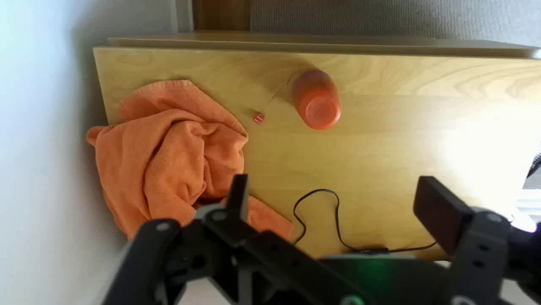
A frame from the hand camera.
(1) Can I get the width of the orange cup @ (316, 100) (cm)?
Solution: approximately 6.4 centimeters
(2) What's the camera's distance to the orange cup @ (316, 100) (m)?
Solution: approximately 0.438 meters
